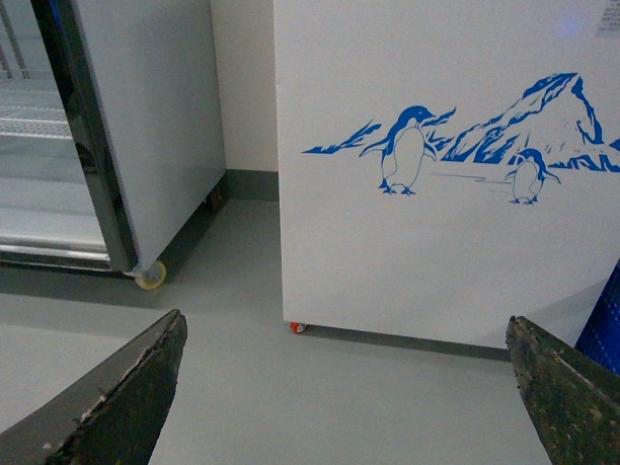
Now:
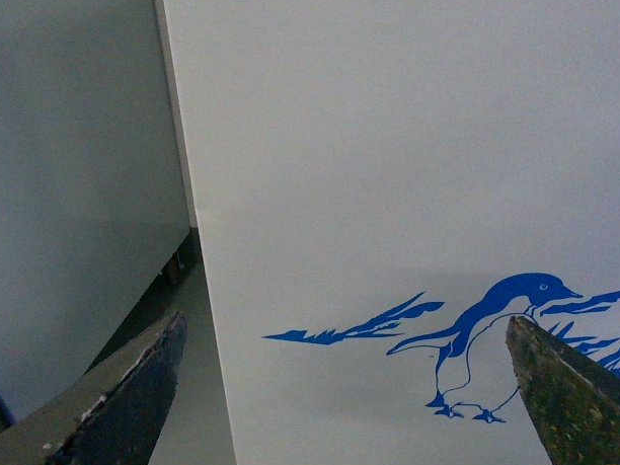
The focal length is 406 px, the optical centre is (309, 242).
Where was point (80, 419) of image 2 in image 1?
on the gripper
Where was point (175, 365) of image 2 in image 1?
on the gripper
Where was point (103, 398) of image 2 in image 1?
on the gripper
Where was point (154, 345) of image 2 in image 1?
on the gripper
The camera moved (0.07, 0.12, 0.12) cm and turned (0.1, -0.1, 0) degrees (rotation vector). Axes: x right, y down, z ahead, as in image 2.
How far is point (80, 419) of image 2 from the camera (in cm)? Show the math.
In image 1: it moves with the camera, so can't triangulate
Depth ≈ 6.4 cm
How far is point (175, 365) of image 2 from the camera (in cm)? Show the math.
In image 1: it moves with the camera, so can't triangulate
Depth ≈ 9.5 cm
